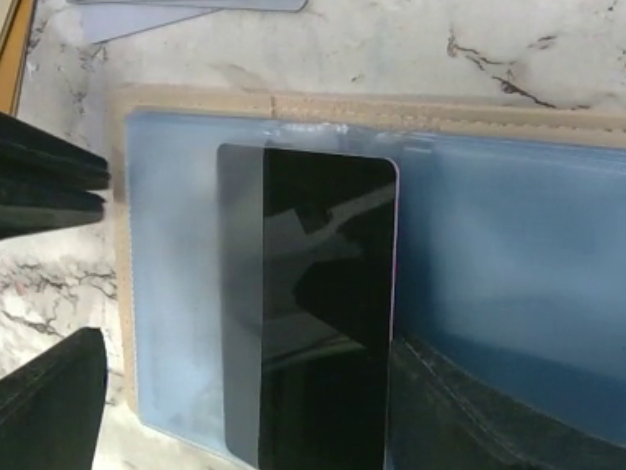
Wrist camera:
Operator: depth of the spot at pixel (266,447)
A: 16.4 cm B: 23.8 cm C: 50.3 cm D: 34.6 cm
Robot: A
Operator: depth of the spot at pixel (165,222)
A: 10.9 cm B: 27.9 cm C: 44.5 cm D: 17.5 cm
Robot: D
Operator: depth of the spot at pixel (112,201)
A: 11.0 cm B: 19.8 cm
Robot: B
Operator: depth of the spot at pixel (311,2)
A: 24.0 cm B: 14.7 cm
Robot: B
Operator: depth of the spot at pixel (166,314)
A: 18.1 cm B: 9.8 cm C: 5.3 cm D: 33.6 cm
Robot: A
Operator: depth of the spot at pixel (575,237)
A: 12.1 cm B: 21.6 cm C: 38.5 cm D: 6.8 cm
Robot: A
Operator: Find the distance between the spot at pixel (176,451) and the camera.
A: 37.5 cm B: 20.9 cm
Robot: B
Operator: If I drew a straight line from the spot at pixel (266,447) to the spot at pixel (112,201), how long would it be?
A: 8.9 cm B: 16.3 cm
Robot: A
